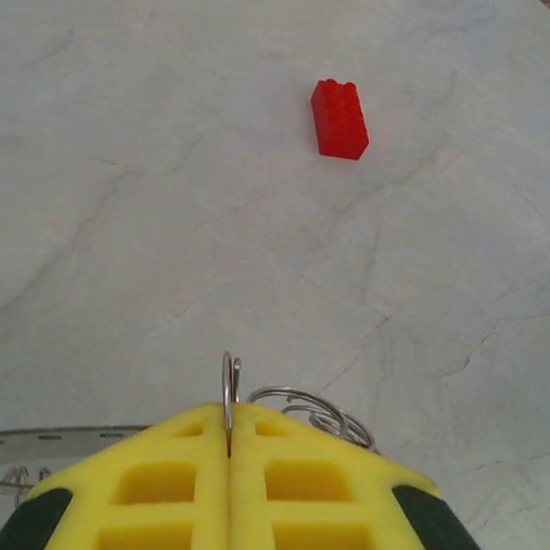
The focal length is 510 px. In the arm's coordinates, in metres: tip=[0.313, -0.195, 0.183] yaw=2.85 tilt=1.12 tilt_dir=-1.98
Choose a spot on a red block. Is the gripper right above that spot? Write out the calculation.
Red block: pixel (339, 119)
Spot straight below the gripper: (142, 544)
Error right in the image ≈ 0.118 m
Error up in the image ≈ 0.270 m
Image right, in the arm's axes = (cos(yaw), sin(yaw)) = (cos(2.85), sin(2.85)) = (-0.958, 0.287)
Image up, in the arm's axes = (-sin(yaw), cos(yaw)) = (-0.287, -0.958)
Move = error right × image right + error up × image up = 0.118 × (-0.958, 0.287) + 0.270 × (-0.287, -0.958) = (-0.191, -0.225) m
Target = tip + move = (0.313, -0.195) + (-0.191, -0.225) = (0.122, -0.420) m
Length of the move = √((-0.191)² + (-0.225)²) = 0.295 m
Lined up (within 0.02 m)? 0.295 ≥ 0.02, so no
